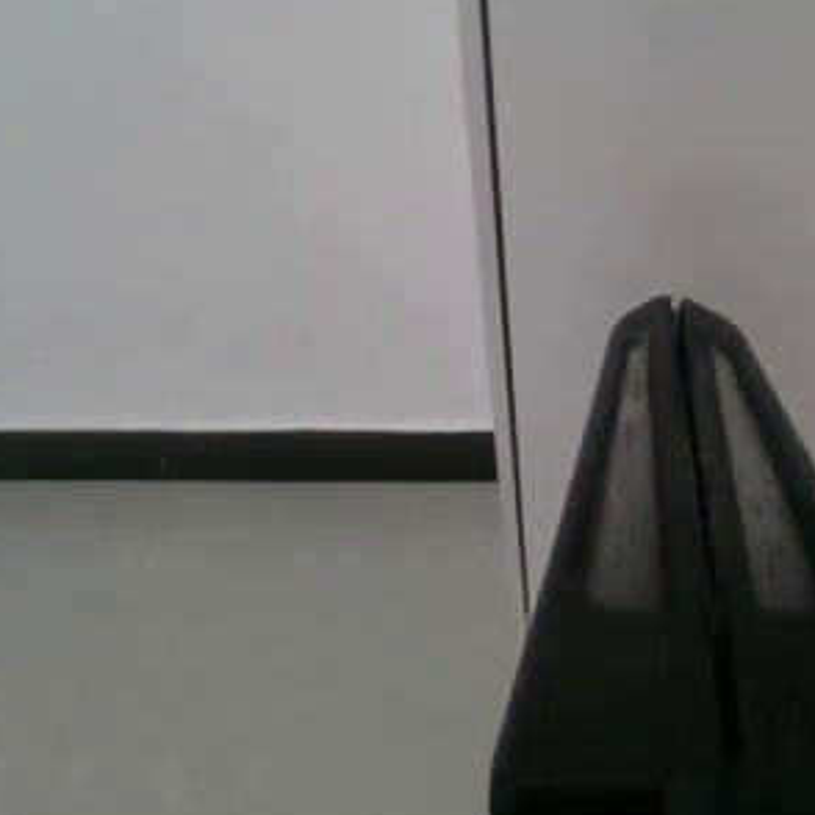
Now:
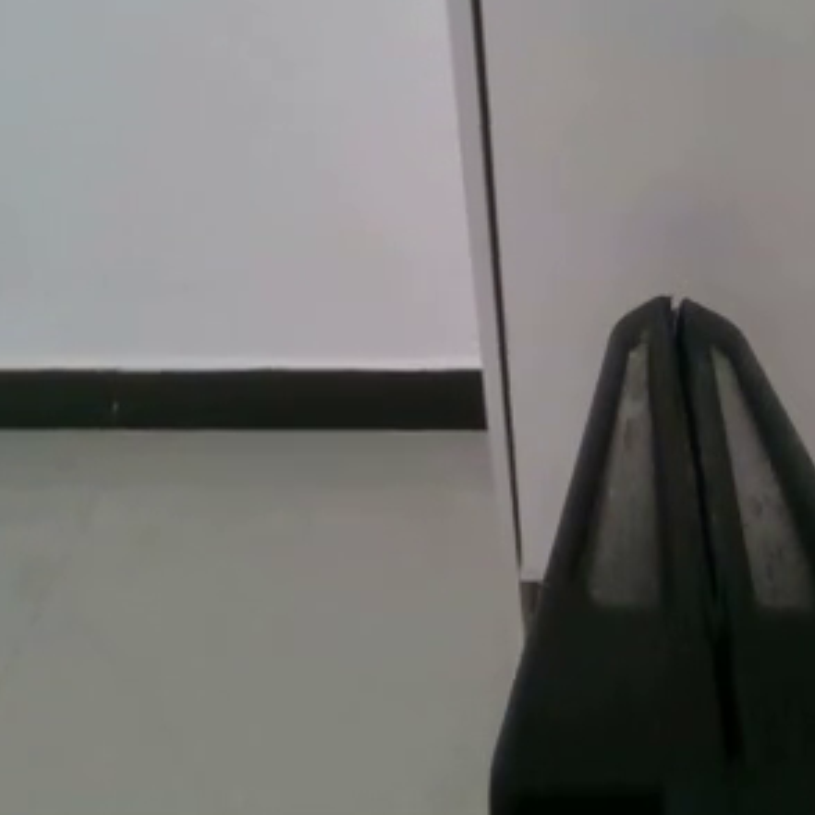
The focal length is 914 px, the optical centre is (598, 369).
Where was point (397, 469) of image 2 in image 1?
[416, 520]
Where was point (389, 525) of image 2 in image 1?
[409, 571]
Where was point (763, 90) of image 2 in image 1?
[725, 279]
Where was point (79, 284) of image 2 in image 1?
[136, 359]
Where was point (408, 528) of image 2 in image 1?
[427, 574]
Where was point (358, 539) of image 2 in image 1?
[383, 584]
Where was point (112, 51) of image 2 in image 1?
[176, 172]
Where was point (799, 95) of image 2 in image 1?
[753, 283]
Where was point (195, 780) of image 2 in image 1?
[246, 800]
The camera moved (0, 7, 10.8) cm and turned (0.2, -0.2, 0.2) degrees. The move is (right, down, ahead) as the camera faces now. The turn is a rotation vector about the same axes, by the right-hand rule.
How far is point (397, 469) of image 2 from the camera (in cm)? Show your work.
In image 1: (416, 520)
Lens distortion: small
Corrected for the turn = (416, 520) rotated by (-0.2, 0.2, -0.2) degrees = (420, 524)
Parallax in y = 524 − 469 = 55 px
Pixels from centre = 524 − 369 = 155 px
Depth = (focal length × move down − pixels from centre × move ahead) / parallax = (914 × 7 − 155 × 10.8) / 55 = (6398 − 1674) / 55 = 4724 / 55 = 85.9 cm
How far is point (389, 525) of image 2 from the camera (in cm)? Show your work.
In image 1: (409, 571)
Lens distortion: small
Corrected for the turn = (409, 571) rotated by (-0.2, 0.2, -0.2) degrees = (413, 575)
Parallax in y = 575 − 525 = 50 px
Pixels from centre = 575 − 369 = 206 px
Depth = (focal length × move down − pixels from centre × move ahead) / parallax = (914 × 7 − 206 × 10.8) / 50 = (6398 − 2224.8) / 50 = 4173.2 / 50 = 83.5 cm
